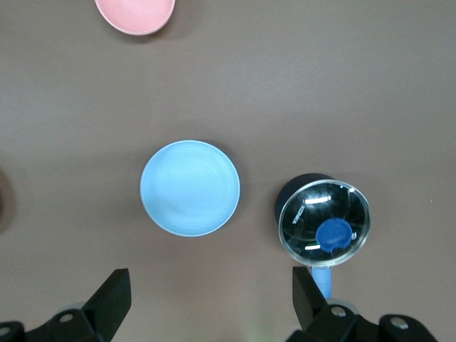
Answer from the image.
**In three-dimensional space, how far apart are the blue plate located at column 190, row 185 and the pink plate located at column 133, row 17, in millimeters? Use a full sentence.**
The actual distance between the blue plate located at column 190, row 185 and the pink plate located at column 133, row 17 is close to 335 millimeters.

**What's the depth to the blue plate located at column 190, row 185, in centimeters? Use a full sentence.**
The distance from the camera to the blue plate located at column 190, row 185 is 57.3 centimeters.

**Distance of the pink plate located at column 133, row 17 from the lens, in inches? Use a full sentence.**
The estimated depth of the pink plate located at column 133, row 17 from the camera is 19.9 inches.

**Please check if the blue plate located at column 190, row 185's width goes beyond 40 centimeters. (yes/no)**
No

